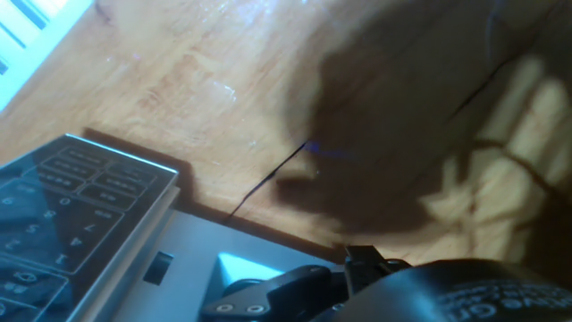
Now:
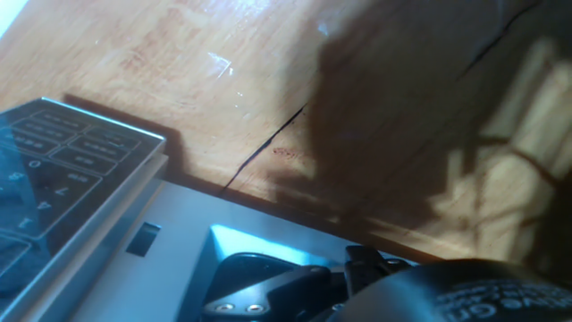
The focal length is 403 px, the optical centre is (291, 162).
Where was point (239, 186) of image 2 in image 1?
[245, 214]
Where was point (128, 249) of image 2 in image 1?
[145, 278]
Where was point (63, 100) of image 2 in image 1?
[84, 135]
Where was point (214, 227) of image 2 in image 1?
[222, 255]
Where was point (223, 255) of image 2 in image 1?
[229, 281]
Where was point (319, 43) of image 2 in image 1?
[320, 87]
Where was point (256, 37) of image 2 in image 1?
[263, 80]
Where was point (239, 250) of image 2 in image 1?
[244, 277]
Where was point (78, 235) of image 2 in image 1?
[107, 269]
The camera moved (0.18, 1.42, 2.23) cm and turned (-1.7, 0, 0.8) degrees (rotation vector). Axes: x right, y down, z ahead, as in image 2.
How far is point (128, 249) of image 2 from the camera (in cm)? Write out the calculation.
Same point in image 1: (145, 278)
Lens distortion: small
With the camera's turn undone = (145, 278) rotated by (1.7, 0, -0.8) degrees = (148, 267)
Parallax in x = 148 - 128 = 20 px
Pixels from centre = 148 - 291 = -143 px
Depth = (focal length * move right - pixels from centre * move ahead) / parallax = (403 * 0.18 - (-143) * 2.23) / 20 = (72.54 - (-318.89)) / 20 = 391.43 / 20 = 19.6 cm
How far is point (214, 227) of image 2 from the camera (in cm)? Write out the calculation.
Same point in image 1: (222, 255)
Lens distortion: small
With the camera's turn undone = (222, 255) rotated by (1.7, 0, -0.8) degrees = (224, 243)
Parallax in y = 243 - 227 = 16 px
Pixels from centre = 243 - 162 = 81 px
Depth = (focal length * move down - pixels from centre * move ahead) / parallax = (403 * 1.42 - 81 * 2.23) / 16 = (572.26 - 180.63) / 16 = 391.63 / 16 = 24.5 cm
